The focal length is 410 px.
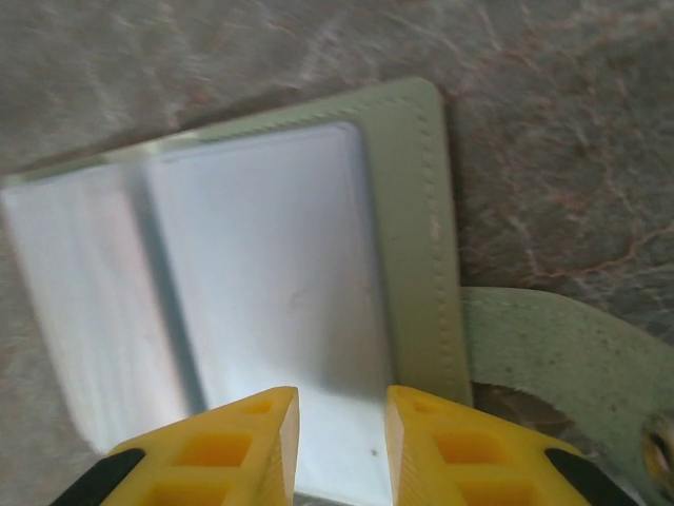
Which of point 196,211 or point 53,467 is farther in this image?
point 53,467

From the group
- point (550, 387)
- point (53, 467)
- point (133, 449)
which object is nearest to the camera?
point (133, 449)

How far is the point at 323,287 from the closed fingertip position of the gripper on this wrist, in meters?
0.03

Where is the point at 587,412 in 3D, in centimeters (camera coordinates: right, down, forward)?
(4.9, 3.3, 8.1)

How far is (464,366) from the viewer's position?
0.290 ft

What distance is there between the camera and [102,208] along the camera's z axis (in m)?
0.12

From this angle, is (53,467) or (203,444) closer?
(203,444)

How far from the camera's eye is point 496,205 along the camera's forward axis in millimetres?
79

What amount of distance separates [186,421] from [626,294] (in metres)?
0.08

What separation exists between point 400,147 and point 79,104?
105 millimetres

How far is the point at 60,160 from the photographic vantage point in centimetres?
13.7

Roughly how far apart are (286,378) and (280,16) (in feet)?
0.28

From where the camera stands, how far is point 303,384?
10.6 cm

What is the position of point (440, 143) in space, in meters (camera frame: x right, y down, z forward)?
(0.019, -0.020, 0.078)

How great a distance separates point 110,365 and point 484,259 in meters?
0.13

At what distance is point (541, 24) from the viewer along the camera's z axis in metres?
0.07

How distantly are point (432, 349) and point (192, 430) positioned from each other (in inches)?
1.98

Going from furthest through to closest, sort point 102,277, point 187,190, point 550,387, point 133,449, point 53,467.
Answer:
point 53,467 > point 102,277 > point 187,190 > point 550,387 > point 133,449

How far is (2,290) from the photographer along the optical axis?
0.595ft

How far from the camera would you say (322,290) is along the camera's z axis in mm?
95

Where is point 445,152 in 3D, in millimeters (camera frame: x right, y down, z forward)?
(20, -19, 79)

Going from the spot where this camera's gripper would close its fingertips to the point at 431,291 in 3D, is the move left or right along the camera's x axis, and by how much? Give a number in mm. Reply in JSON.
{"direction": "right", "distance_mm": 18}

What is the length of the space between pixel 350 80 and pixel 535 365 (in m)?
0.07

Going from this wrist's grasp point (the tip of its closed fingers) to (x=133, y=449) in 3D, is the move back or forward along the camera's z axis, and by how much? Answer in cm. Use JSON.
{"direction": "back", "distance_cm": 3.0}

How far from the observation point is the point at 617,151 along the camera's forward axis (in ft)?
0.22

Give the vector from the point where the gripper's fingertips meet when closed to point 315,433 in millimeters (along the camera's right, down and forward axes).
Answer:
(-7, 14, 17)

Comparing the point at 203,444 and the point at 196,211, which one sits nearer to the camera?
the point at 203,444
